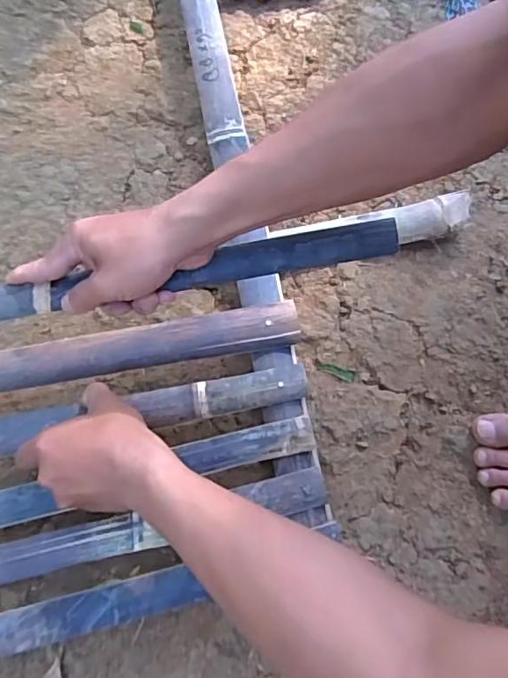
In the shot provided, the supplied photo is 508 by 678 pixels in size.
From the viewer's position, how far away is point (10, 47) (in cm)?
66.1

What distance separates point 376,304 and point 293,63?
33.5 cm

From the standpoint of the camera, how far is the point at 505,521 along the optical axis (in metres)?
0.528

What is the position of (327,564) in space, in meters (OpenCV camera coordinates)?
(0.045, 0.131, 0.329)

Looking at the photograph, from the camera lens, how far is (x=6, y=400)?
0.574m

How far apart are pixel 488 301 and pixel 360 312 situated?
13.9 cm

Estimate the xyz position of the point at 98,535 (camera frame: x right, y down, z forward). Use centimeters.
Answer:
(-13.7, 17.2, 50.6)

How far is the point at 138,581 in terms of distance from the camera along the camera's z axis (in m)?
0.499

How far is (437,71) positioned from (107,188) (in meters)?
0.427

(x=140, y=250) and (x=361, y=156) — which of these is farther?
(x=140, y=250)

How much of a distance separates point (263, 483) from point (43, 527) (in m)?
0.210

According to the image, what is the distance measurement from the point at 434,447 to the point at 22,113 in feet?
2.008

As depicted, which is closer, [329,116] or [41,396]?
[329,116]

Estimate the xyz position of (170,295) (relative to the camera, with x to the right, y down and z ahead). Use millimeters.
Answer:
(-65, -36, 421)

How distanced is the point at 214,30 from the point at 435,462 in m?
0.542

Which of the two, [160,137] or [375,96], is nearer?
[375,96]

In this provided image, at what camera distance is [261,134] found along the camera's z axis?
62.7 centimetres

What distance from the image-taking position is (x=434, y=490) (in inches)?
21.12

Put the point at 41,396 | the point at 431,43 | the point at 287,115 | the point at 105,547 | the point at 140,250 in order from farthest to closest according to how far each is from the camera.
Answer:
1. the point at 287,115
2. the point at 41,396
3. the point at 105,547
4. the point at 140,250
5. the point at 431,43

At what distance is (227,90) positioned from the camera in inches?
23.19

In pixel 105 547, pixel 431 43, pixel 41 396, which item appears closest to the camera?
pixel 431 43

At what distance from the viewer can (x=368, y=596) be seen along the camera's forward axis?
31.2 cm

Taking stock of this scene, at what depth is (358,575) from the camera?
32.4cm
